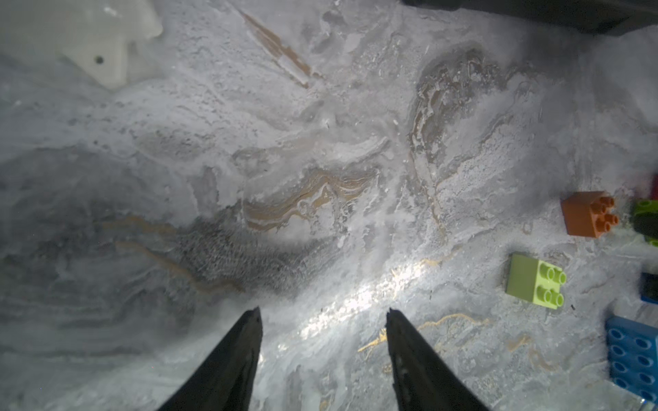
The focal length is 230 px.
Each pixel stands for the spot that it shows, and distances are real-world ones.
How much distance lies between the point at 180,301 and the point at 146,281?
1.8cm

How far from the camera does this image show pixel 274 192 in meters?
0.129

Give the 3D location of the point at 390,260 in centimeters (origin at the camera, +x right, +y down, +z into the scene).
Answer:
(4.5, 4.2, 15.4)

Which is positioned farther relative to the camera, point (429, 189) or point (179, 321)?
point (429, 189)

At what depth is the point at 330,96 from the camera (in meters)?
0.142

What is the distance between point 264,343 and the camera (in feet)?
0.412

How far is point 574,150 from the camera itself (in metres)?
0.227

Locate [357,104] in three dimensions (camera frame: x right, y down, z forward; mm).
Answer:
(22, -54, 148)

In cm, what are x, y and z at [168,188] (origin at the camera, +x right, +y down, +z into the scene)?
(-7.6, -0.3, 11.3)

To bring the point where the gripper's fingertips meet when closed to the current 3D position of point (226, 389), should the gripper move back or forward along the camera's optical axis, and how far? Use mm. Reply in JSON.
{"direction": "back", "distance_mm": 33}

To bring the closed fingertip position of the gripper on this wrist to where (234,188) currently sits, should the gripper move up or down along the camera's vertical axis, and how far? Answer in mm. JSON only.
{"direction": "up", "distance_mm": 53}

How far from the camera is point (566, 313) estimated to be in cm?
21.8

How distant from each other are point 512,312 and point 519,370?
47mm

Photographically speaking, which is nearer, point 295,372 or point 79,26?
point 79,26

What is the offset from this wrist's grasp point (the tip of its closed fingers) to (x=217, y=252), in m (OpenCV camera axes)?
(-0.055, -0.022, 0.024)

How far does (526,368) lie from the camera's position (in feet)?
0.648

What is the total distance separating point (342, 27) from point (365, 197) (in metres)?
0.102

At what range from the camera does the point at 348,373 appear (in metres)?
0.142

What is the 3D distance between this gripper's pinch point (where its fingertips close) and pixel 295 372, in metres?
0.060

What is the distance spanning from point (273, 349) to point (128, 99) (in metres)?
0.139

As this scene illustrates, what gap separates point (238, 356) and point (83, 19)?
5.76 inches

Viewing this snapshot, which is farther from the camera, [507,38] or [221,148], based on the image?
[507,38]

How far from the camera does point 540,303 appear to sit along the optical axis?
6.94 inches

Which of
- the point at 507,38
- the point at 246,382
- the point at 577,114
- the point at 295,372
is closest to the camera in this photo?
the point at 246,382

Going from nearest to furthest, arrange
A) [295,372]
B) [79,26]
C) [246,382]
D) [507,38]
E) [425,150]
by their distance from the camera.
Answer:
[246,382], [79,26], [295,372], [425,150], [507,38]

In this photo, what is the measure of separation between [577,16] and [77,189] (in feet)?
1.234

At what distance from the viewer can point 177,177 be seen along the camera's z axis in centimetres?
11.4
